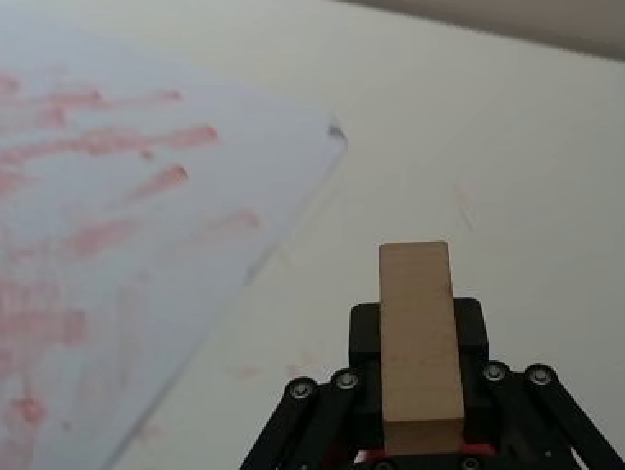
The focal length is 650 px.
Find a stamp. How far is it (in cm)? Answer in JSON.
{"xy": [417, 327], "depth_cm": 15.3}
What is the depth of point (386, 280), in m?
0.162
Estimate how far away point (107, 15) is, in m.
0.369
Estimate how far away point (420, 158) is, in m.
0.304
